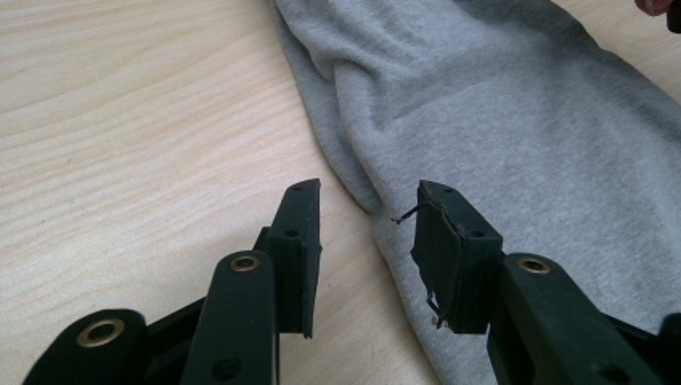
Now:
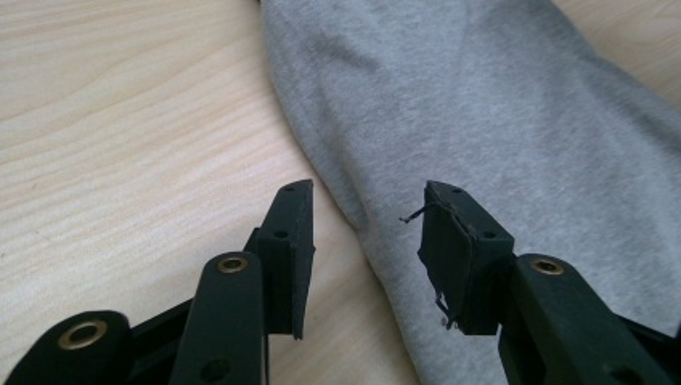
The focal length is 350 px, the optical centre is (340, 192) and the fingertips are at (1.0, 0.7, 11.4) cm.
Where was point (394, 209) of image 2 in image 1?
[399, 193]
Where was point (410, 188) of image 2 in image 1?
[411, 174]
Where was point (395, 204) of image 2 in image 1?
[400, 188]
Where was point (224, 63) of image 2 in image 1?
[242, 52]
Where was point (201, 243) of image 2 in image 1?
[223, 215]
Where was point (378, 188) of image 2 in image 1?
[381, 175]
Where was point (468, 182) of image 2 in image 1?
[475, 166]
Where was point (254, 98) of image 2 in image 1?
[272, 84]
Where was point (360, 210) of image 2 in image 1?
[374, 196]
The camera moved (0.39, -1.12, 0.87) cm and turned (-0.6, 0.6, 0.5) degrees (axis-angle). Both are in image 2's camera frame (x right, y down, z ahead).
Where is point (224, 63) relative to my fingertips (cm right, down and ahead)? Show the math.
Match in image 1: (242, 52)
Lens distortion: small
With the camera's turn undone = (242, 52) rotated by (0.6, -0.6, -0.5) degrees = (236, 48)
Disparity in y = 48 − 63 = -15 px
Pixels from centre = 48 − 192 = -144 px
Depth = (focal length × move down − pixels from centre × move ahead) / disparity = (350 × (-1.12) − (-144) × 0.87) / (-15) = (-392 − (-125.28)) / (-15) = -266.72 / (-15) = 17.8 cm
Right of the camera = (x − centre x) × depth / focal length = (224 − 340) × 17.8 / 350 = -5.9 cm
Down from the camera = (y − centre y) × depth / focal length = (63 − 192) × 17.8 / 350 = -6.6 cm
Offset = (right, down, depth) − fingertips = (-5.9, -6.6, 17.8) − (1.0, 0.7, 11.4) = (-6.9, -7.3, 6.4) cm
If I closed now, would that point be between the fingertips? no
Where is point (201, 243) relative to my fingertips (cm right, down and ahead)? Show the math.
Match in image 1: (223, 215)
Lens distortion: small
With the camera's turn undone = (223, 215) rotated by (0.6, -0.6, -0.5) degrees = (219, 212)
Disparity in y = 212 − 243 = -31 px
Pixels from centre = 212 − 192 = 20 px
Depth = (focal length × move down − pixels from centre × move ahead) / disparity = (350 × (-1.12) − 20 × 0.87) / (-31) = (-392 − 17.4) / (-31) = -409.4 / (-31) = 13.2 cm
Right of the camera = (x − centre x) × depth / focal length = (201 − 340) × 13.2 / 350 = -5.2 cm
Down from the camera = (y − centre y) × depth / focal length = (243 − 192) × 13.2 / 350 = 1.9 cm
Offset = (right, down, depth) − fingertips = (-5.2, 1.9, 13.2) − (1.0, 0.7, 11.4) = (-6.2, 1.2, 1.8) cm
If I closed now, would that point be between the fingertips? no
